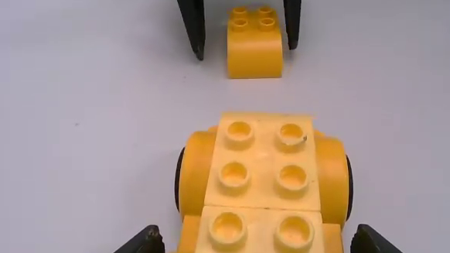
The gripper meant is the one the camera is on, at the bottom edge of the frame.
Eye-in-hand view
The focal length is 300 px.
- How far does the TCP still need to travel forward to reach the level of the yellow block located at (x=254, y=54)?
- 0.107 metres
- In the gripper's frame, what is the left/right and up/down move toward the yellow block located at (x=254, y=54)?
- right by 0.001 metres, then up by 0.037 metres
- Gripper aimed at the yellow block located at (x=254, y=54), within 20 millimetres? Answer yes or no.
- no
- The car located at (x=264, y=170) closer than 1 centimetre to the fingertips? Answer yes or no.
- no
